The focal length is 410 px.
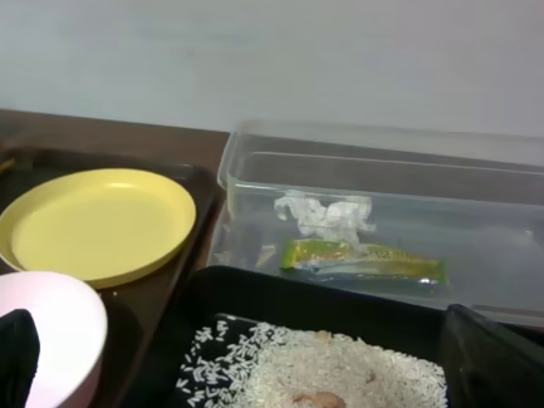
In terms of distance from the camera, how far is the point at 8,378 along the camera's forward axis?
0.08m

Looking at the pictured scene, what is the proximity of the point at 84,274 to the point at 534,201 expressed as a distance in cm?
42.0

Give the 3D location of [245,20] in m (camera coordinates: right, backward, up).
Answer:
(-0.035, -0.528, 0.241)

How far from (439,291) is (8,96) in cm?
68.7

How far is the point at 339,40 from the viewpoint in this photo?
52.7 centimetres

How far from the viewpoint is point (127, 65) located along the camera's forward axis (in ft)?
1.90

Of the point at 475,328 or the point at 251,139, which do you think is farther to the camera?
the point at 251,139

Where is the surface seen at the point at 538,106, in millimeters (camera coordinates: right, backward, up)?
(331, -540, 123)

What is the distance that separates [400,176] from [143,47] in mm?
395

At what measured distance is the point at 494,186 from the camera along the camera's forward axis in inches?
16.41

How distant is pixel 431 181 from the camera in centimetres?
41.7

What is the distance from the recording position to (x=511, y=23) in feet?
1.62

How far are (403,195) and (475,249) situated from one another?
0.08 metres

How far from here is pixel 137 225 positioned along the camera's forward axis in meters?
0.39

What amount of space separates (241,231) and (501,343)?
319 mm

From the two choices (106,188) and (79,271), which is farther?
(106,188)

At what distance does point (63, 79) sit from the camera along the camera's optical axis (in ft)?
1.98

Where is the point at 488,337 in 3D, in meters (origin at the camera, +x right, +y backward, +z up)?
(0.041, -0.082, -0.025)

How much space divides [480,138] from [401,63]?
150mm

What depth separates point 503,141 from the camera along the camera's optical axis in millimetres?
568

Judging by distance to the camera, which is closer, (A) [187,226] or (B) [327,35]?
(A) [187,226]

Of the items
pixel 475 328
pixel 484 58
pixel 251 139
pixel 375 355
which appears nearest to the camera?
pixel 475 328

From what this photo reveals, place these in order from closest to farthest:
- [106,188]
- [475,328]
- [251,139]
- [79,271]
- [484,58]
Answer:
[475,328] → [79,271] → [251,139] → [106,188] → [484,58]
